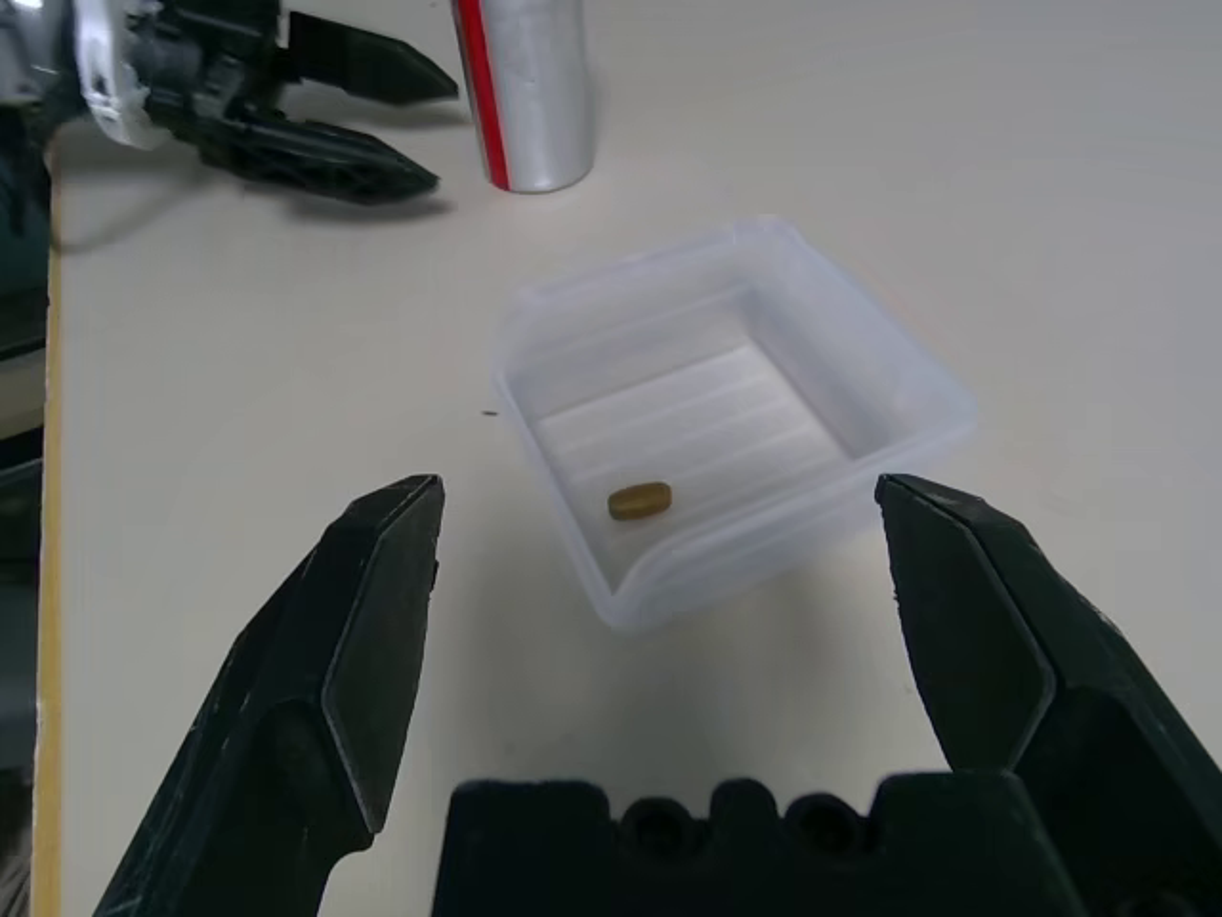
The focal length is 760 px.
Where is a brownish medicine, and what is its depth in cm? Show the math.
Location: (640, 501)
Endpoints: (607, 508), (671, 495)
Size in the image = √((671 − 607)² + (508 − 495)²) = 65 px
Actual size ≈ 1.8 cm
Depth = focal length × actual size ÷ size in the image = 760 × 1.8 ÷ 65 = 21.0 cm
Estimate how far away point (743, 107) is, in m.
0.364
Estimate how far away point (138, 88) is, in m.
0.281
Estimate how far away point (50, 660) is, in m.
0.190
